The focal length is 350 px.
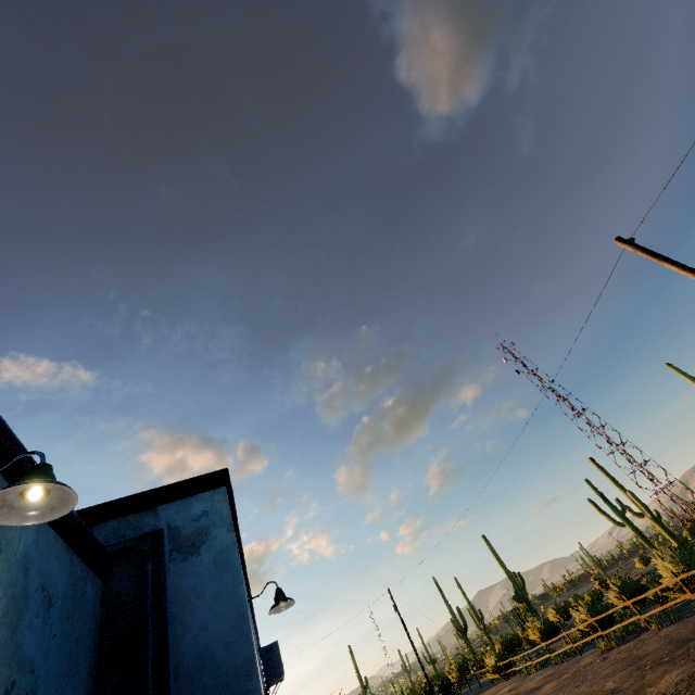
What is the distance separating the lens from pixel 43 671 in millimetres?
2885

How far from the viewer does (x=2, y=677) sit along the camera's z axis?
242cm

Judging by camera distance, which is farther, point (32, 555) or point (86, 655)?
point (86, 655)

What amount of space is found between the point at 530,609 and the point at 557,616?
3.12 m

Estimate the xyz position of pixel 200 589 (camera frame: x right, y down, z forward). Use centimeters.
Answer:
(-188, 309, 445)

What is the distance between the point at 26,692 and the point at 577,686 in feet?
42.9

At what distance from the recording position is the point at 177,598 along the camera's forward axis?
4348 millimetres

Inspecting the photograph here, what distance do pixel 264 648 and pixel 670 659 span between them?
28.0ft

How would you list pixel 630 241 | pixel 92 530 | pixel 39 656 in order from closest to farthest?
1. pixel 39 656
2. pixel 92 530
3. pixel 630 241

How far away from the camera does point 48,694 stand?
289cm

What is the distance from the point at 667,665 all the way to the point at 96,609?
10405 mm

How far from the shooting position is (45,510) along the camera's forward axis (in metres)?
2.35

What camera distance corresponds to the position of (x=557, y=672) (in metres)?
14.2

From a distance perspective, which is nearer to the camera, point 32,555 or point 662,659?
point 32,555

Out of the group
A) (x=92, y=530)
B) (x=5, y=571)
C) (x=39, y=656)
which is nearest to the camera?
(x=5, y=571)

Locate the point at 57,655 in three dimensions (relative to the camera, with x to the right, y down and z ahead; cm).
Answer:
(-260, 276, 311)

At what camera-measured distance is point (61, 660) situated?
3162mm

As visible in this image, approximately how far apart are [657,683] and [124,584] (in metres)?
9.31

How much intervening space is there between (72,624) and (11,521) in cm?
212

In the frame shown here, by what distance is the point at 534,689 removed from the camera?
44.2ft

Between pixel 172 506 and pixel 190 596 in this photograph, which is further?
pixel 172 506

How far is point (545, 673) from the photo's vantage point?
15.6m

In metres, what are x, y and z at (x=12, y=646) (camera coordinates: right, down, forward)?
(-2.48, 2.21, 2.57)
